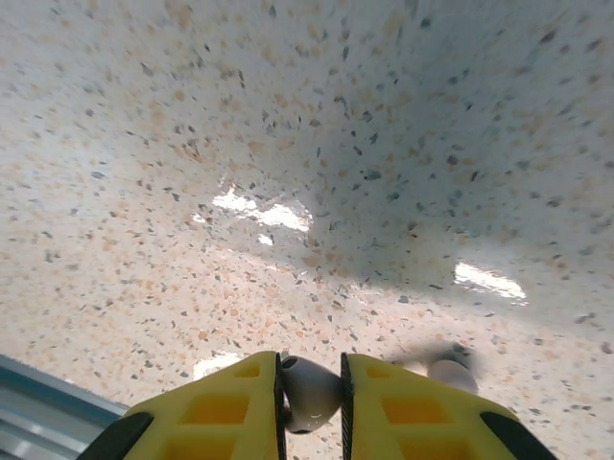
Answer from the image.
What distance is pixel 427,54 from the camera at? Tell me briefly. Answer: Around 8.7 cm.
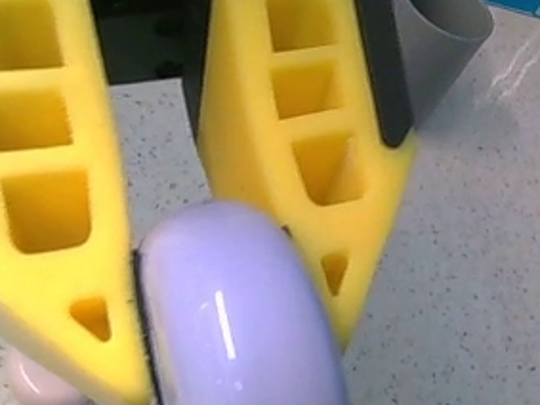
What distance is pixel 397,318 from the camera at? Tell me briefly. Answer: Around 50.7 cm.
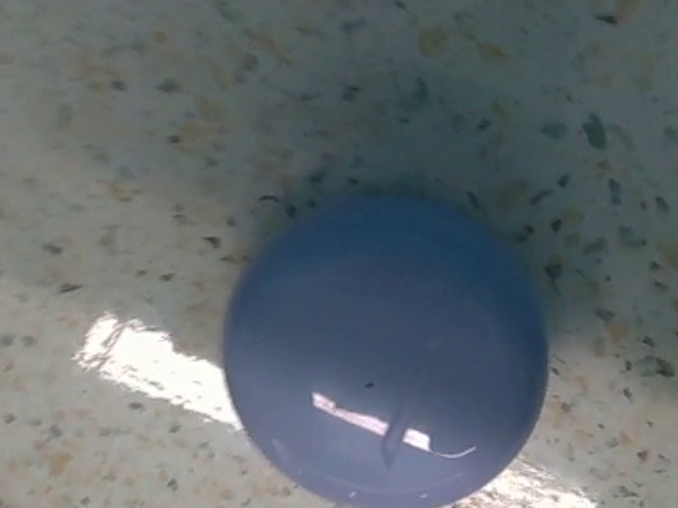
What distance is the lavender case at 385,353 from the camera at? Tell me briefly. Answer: Around 9.9 cm.
